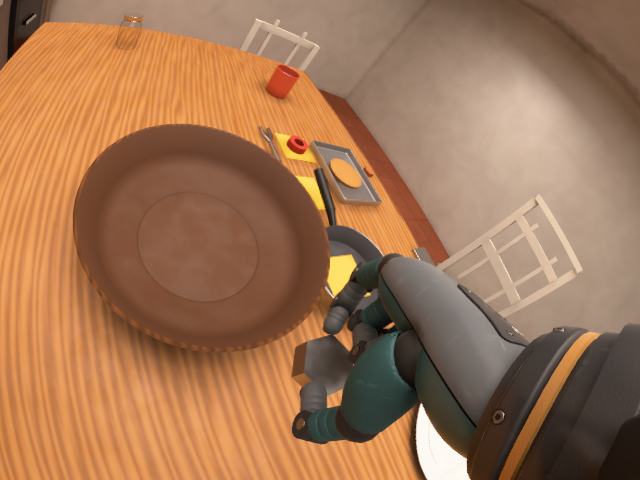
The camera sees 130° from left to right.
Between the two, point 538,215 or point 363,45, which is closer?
point 538,215

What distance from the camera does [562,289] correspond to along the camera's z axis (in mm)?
2087

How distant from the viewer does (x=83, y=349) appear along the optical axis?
0.24 m

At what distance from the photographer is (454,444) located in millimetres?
60

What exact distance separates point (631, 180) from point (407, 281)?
325.1cm

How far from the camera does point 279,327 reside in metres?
0.34

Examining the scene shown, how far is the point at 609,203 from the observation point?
1668 mm

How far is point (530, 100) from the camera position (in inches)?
85.39

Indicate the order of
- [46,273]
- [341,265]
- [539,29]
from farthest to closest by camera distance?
[539,29]
[341,265]
[46,273]

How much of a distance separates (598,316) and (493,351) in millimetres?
3272

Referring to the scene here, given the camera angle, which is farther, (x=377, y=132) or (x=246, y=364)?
(x=377, y=132)

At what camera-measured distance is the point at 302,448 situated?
0.33 metres

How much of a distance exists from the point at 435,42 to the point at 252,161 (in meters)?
3.81

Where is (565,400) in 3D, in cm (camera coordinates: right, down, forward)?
(5.0, 3.3, 3.5)

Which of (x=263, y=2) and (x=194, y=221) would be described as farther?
(x=263, y=2)

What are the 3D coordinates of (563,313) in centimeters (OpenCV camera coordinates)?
(248.3, 74.9, 206.3)

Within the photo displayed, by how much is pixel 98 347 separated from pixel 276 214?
367 millimetres

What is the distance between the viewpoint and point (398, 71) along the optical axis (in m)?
3.39

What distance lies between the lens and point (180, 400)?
282 mm

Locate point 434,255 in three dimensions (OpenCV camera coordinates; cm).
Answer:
(123.3, 16.7, 287.6)

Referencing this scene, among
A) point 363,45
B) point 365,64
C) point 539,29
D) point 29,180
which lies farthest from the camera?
point 365,64

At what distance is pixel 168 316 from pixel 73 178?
0.961 ft

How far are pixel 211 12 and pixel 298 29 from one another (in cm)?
109.8
